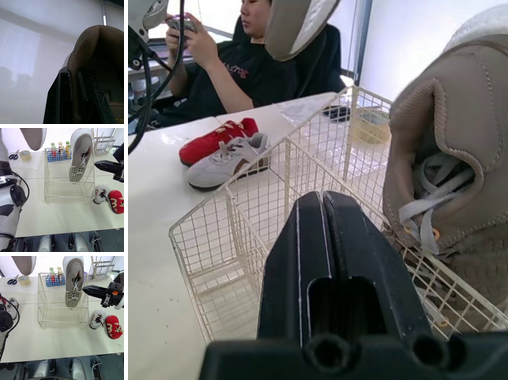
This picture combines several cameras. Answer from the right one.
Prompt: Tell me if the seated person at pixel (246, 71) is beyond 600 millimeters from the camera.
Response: yes

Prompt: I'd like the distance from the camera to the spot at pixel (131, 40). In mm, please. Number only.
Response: 271

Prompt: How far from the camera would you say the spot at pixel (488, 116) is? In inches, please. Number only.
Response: 5

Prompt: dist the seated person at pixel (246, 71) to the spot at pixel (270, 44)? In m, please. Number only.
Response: 0.86

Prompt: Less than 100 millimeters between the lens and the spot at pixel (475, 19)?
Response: no

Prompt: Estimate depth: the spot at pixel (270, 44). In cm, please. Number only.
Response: 20

